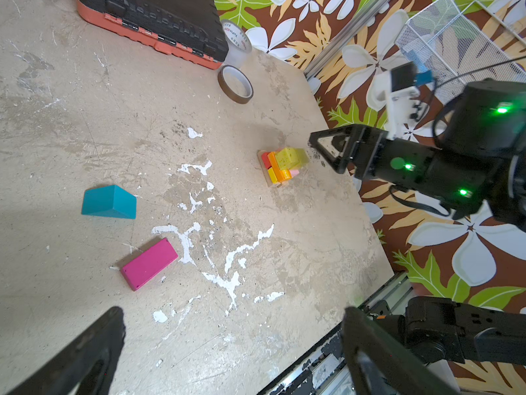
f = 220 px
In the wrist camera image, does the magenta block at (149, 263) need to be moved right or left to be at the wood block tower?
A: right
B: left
A
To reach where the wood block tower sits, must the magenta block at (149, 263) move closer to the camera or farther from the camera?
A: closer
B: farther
B
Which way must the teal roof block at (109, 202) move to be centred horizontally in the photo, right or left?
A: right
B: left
A
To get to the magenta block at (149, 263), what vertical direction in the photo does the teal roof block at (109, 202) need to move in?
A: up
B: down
B
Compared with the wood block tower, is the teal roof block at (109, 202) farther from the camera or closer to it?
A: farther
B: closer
B
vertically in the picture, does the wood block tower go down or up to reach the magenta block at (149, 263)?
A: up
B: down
B
